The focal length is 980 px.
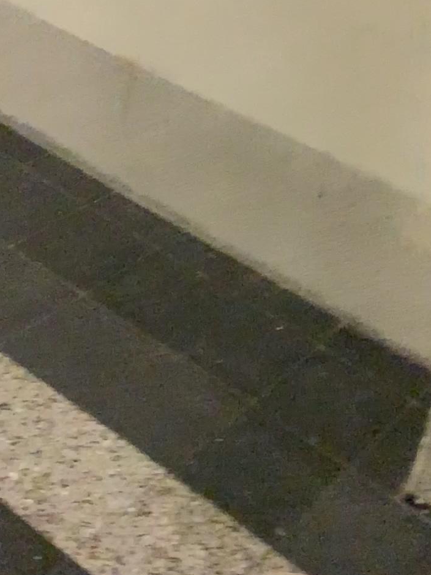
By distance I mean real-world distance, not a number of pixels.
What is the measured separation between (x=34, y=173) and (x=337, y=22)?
84 cm

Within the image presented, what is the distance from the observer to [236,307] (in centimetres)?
183

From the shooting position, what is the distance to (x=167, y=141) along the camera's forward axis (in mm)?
1917

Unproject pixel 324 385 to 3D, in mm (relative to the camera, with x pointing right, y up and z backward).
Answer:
(188, -169, -1689)

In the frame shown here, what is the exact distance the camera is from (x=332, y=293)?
5.94 feet

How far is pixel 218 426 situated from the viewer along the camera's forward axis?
1595 mm

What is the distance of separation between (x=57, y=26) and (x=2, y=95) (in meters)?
0.29

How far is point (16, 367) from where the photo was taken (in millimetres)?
1665

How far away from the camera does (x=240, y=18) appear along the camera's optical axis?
1661 mm

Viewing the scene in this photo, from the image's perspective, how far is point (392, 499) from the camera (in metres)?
1.51

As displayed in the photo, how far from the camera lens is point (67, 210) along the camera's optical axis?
79.6 inches

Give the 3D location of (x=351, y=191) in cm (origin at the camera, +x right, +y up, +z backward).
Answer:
(23, 16, -166)

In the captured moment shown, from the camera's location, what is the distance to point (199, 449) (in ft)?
5.09

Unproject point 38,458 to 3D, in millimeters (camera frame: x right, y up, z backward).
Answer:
(-267, -260, -1513)
